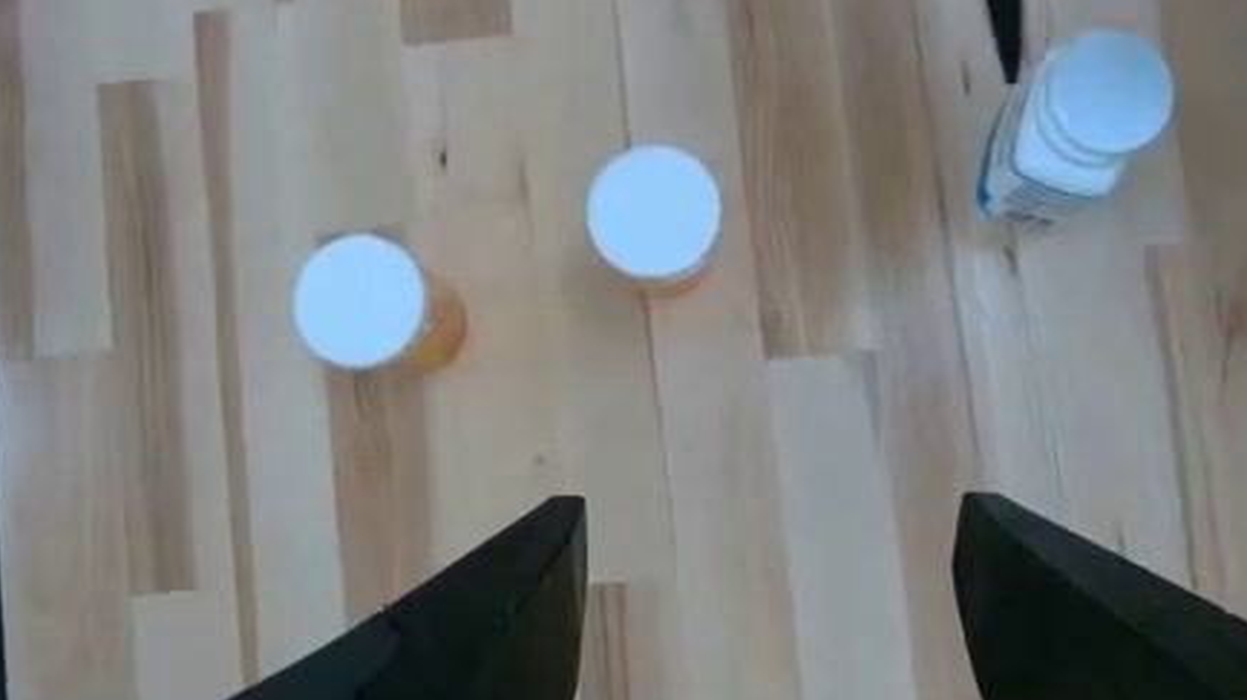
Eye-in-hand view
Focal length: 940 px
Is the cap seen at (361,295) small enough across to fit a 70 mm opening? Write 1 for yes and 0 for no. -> 1
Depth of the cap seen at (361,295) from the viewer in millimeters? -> 313
